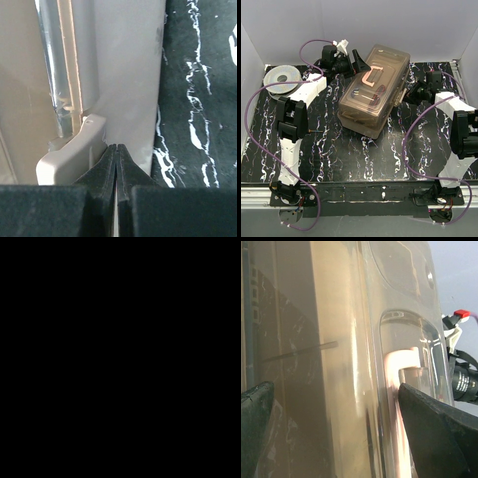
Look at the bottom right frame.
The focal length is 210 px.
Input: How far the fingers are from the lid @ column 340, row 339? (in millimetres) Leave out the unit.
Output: 39
